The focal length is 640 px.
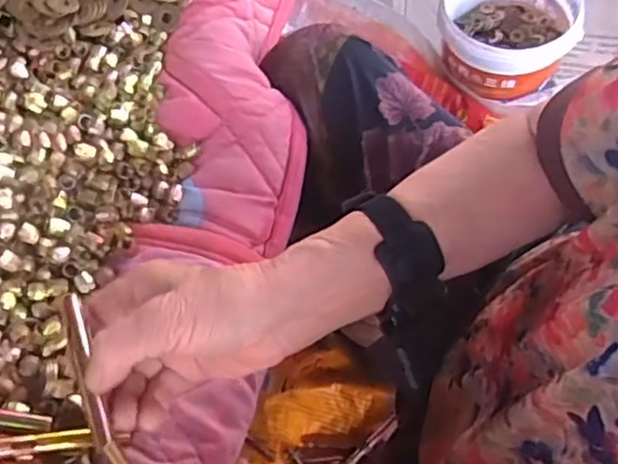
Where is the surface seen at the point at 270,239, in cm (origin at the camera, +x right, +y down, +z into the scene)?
(-3.0, 0.6, 49.5)

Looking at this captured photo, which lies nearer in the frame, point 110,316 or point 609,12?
point 110,316

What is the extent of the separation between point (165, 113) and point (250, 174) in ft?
0.275

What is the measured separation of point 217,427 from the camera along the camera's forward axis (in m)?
0.414

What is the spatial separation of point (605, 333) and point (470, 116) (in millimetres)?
795

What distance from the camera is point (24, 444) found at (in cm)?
37.1

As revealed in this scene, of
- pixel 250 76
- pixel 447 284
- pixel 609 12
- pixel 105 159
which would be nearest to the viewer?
pixel 447 284

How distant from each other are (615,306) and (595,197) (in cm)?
7.4

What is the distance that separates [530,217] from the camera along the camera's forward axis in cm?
38.2

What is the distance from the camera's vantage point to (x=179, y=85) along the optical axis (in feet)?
1.665

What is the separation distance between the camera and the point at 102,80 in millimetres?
499

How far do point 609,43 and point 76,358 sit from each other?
4.022ft

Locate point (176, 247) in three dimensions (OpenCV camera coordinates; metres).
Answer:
(-0.095, 0.011, 0.455)

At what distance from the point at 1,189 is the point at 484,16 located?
3.030 feet

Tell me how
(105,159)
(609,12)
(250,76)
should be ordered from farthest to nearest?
1. (609,12)
2. (250,76)
3. (105,159)

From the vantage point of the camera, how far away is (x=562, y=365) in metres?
0.334

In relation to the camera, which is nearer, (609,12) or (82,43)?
(82,43)

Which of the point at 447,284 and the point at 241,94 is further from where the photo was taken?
the point at 241,94

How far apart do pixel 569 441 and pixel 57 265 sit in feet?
1.080

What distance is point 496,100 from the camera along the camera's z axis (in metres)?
1.037

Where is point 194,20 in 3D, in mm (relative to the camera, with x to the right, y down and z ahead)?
(-97, -181, 539)

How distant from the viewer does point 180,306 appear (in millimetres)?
317

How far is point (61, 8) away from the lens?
528 millimetres
